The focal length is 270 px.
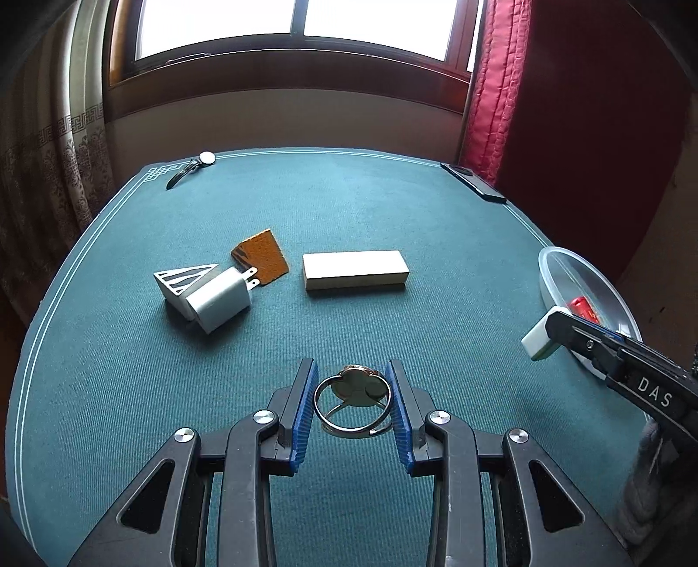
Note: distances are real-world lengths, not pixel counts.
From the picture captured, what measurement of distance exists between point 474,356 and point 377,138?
2.123 ft

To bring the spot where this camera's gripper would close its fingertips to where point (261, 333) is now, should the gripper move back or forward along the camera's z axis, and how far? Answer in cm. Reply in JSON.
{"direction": "forward", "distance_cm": 5.6}

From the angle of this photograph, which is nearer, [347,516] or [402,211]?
[347,516]

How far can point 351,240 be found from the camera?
276 mm

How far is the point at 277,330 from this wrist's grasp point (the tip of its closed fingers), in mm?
81

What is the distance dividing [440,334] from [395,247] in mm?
111

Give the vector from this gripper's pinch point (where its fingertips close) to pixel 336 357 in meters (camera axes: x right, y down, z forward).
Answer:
(-0.009, 0.008, 0.053)

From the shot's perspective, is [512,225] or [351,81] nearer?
[512,225]

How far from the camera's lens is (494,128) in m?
0.47

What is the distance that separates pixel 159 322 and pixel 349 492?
18.5cm

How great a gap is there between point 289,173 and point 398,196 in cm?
17.0

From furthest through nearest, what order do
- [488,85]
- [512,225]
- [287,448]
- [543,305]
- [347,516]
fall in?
[488,85], [512,225], [543,305], [347,516], [287,448]

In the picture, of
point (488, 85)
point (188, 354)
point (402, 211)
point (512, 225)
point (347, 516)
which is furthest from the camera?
point (488, 85)

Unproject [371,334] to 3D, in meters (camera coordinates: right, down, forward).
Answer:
(0.016, 0.029, 0.200)

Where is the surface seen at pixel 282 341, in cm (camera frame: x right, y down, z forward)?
(-4.8, 3.2, 18.6)

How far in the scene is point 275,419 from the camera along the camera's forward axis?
0.07 meters

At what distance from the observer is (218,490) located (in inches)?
4.37

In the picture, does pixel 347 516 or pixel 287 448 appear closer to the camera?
pixel 287 448

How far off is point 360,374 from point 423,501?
0.319 feet

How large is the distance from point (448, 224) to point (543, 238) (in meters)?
0.23

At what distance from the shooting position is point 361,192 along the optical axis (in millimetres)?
356

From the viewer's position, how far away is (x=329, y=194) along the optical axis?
0.34 metres

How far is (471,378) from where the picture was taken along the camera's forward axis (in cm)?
18.5

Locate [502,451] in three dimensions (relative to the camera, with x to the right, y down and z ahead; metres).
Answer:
(0.046, 0.047, 0.062)

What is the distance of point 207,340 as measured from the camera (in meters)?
0.17

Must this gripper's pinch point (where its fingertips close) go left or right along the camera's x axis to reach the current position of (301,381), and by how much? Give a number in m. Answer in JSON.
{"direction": "left", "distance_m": 0.018}

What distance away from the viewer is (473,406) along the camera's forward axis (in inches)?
6.67
